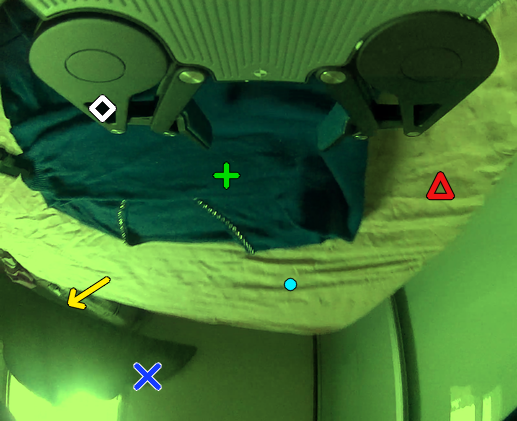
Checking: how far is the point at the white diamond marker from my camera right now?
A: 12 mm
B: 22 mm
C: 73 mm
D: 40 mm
C: 73 mm
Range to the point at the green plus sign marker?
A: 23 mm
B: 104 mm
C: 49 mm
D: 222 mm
D: 222 mm
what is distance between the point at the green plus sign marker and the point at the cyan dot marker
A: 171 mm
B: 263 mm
B: 263 mm
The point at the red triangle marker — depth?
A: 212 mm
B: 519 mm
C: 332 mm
A: 212 mm
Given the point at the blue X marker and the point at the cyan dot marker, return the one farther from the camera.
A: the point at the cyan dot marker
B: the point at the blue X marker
B: the point at the blue X marker
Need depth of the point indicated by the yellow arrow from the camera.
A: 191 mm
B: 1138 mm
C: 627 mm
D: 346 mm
B: 1138 mm
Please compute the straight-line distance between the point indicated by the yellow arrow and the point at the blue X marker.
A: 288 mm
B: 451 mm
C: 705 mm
C: 705 mm
